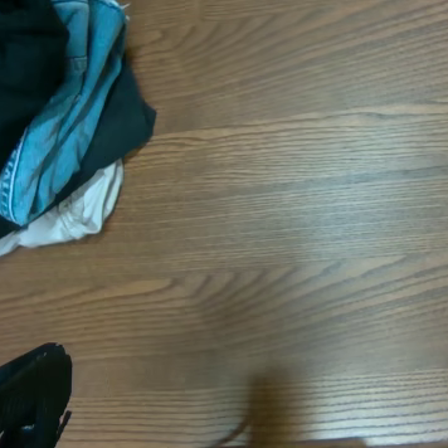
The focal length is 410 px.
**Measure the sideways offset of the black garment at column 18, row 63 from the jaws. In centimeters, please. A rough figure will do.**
Left by 18 centimeters.

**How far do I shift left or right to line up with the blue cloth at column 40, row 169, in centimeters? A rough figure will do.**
Left by 20 centimeters.

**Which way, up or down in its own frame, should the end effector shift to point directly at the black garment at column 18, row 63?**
Up.

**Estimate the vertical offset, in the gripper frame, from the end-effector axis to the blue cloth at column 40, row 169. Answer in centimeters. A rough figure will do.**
Down by 4 centimeters.

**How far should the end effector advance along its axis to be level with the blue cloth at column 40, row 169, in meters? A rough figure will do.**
About 0.27 meters.

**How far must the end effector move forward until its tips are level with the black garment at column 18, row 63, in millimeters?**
About 244 millimeters.

